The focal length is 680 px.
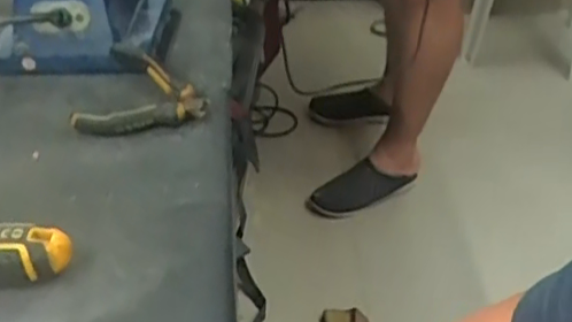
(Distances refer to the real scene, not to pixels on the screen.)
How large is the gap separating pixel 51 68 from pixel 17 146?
0.096 metres

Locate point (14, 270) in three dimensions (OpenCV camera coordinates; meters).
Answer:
(-0.158, 0.064, 0.401)

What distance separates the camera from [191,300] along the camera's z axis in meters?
0.402

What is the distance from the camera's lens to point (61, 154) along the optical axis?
51.3 cm

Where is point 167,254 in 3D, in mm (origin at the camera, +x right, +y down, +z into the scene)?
(-74, 59, 429)

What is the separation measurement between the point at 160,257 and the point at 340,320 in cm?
89.3

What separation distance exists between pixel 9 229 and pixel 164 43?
0.281 m

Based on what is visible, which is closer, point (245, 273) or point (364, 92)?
point (245, 273)

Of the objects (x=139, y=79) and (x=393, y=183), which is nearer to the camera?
(x=139, y=79)

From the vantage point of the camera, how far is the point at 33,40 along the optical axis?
586mm

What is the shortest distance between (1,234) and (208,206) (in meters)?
0.128

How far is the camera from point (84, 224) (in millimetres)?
448

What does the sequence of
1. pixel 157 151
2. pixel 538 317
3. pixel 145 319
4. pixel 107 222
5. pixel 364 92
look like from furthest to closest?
pixel 364 92
pixel 157 151
pixel 107 222
pixel 145 319
pixel 538 317

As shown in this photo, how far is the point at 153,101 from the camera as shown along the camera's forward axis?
0.556 m

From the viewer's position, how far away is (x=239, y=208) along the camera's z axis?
116.1 centimetres

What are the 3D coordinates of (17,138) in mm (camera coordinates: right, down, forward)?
(-207, -17, 532)

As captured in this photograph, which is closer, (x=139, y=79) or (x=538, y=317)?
(x=538, y=317)

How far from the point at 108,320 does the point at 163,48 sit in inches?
12.18

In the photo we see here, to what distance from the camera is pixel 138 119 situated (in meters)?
0.528

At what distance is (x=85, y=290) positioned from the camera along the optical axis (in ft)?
1.352

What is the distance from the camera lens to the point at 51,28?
580 millimetres

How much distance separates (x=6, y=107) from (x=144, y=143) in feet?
0.438

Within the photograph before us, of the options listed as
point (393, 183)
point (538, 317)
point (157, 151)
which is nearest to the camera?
point (538, 317)
